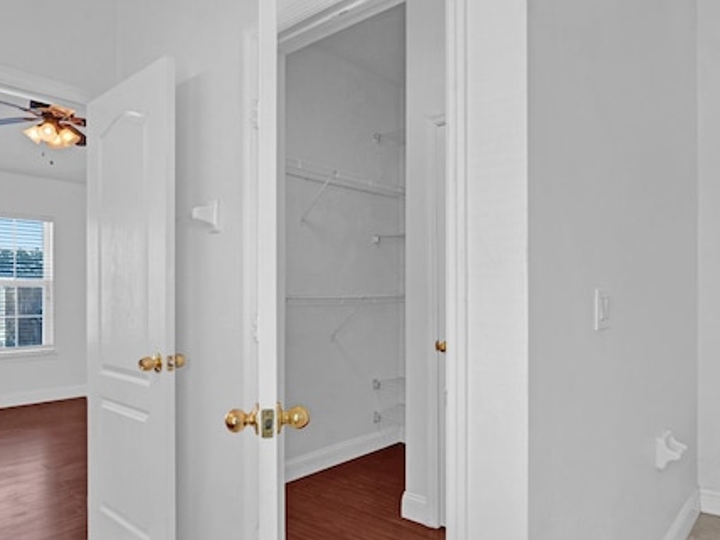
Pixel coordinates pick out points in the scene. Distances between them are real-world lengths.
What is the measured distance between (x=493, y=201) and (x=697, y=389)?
231 centimetres

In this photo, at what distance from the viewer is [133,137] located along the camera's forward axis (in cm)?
214

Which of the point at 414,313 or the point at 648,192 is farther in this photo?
the point at 414,313

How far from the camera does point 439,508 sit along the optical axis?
2615 millimetres

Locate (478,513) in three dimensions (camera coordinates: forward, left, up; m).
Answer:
(1.24, -0.29, -0.59)

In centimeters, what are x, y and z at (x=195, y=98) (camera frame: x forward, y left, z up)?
(209, 64, 67)

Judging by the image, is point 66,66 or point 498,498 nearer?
point 498,498

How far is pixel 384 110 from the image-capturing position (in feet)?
13.4

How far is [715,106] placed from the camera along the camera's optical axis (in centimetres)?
274

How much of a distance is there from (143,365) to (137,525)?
660mm

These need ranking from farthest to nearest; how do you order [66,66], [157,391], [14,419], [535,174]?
[14,419]
[66,66]
[157,391]
[535,174]

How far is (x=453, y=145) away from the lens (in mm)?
1280

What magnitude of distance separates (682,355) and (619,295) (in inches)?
43.7

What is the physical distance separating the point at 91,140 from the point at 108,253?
54cm

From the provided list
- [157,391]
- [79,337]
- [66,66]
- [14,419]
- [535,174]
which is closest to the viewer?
[535,174]

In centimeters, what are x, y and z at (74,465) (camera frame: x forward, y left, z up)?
(343, 184, -127)

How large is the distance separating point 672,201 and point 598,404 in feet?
4.23

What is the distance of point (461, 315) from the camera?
126 cm

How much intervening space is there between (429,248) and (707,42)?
1.87 meters

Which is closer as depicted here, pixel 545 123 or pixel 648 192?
pixel 545 123

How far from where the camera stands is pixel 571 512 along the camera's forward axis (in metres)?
1.34

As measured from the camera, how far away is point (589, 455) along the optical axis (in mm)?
1450

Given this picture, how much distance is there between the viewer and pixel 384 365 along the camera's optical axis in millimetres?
3965
